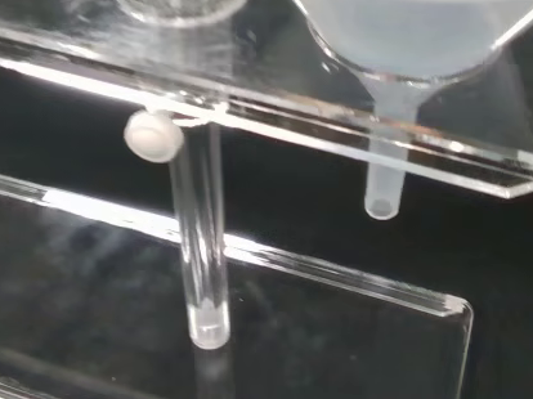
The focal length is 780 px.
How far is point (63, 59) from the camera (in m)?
0.17
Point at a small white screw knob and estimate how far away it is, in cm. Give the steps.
Pixel: (155, 138)
Edge pixels: (127, 123), (179, 149)
Size in the image = √((179 − 127)² + (149 − 123)²) = 58 px
Real size ≈ 1.4 cm
Depth = focal length × real size / size in the image = 780 × 1.4 / 58 = 18.8 cm
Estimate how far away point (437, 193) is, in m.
0.38
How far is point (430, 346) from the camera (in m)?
0.32
